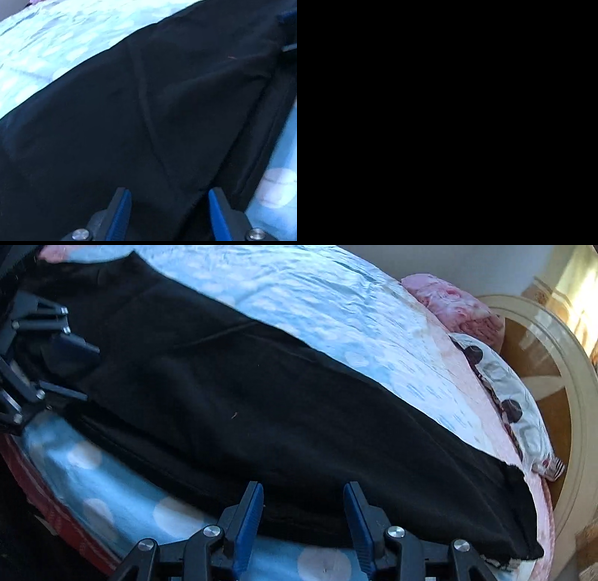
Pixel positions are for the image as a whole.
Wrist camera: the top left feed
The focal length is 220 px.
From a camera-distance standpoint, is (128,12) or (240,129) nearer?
(240,129)

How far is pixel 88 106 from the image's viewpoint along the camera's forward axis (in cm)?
16.7

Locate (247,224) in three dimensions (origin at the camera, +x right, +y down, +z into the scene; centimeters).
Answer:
(4.1, 4.3, 7.6)

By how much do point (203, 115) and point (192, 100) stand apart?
0.015m

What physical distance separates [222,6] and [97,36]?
0.183 meters

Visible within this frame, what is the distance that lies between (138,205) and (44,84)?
18.8 cm

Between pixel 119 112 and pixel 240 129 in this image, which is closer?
pixel 240 129

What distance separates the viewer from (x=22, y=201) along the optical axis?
0.397ft

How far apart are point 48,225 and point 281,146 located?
6.44 inches

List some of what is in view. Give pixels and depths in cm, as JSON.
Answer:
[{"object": "black pants", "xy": [111, 109], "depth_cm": 16.3}]

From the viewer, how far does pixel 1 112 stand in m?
0.222

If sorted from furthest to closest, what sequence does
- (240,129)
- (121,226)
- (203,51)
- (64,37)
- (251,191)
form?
(64,37) → (203,51) → (240,129) → (251,191) → (121,226)

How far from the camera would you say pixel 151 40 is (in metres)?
0.215

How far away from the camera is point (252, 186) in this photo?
0.386 ft

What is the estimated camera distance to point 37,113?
0.168 meters

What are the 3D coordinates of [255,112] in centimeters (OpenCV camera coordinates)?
(7.9, -0.7, 14.8)

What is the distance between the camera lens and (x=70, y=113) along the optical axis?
0.540 feet

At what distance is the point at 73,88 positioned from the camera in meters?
0.180
